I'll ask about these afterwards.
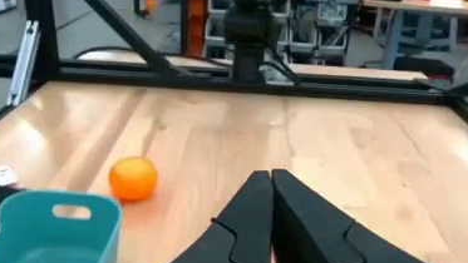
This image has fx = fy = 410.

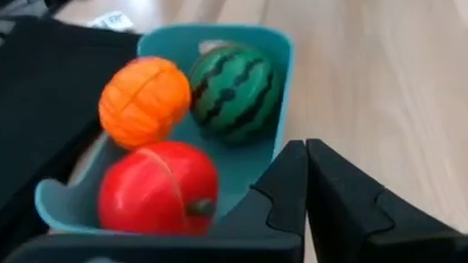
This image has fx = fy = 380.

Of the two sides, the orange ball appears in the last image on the left.
